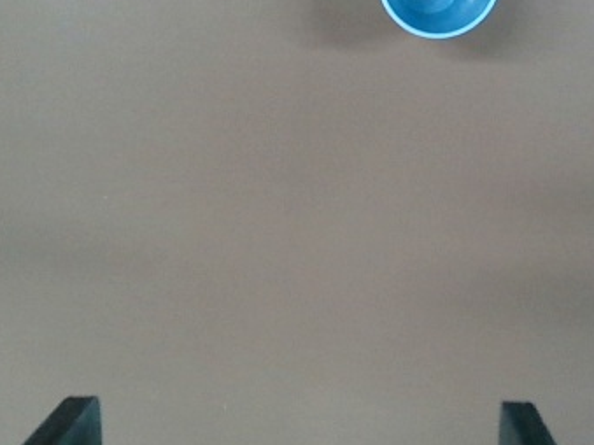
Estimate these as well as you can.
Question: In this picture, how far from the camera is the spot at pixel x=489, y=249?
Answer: 22.5 inches

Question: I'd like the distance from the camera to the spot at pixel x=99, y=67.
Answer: 22.2 inches

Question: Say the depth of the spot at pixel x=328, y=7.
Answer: 20.7 inches

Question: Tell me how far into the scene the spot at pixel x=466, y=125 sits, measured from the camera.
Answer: 21.3 inches

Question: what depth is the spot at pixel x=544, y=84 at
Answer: 20.6 inches

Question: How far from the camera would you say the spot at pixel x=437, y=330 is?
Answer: 23.6 inches

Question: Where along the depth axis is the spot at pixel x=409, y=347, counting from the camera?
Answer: 23.9 inches

